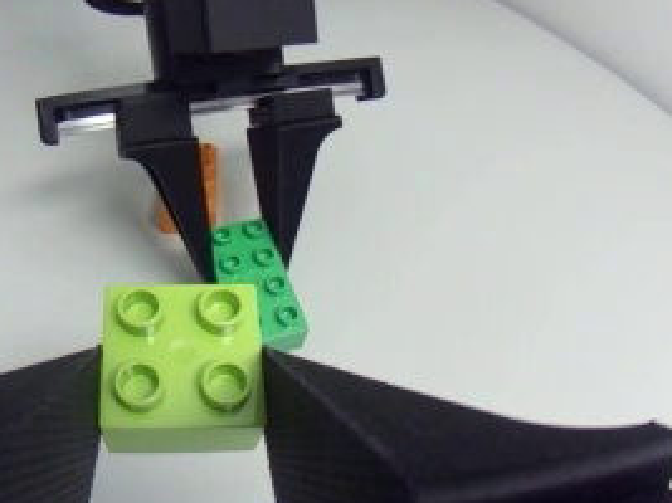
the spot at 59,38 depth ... 0.483m
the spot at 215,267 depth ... 0.254m
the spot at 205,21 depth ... 0.173m
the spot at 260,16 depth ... 0.179m
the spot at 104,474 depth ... 0.214m
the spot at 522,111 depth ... 0.508m
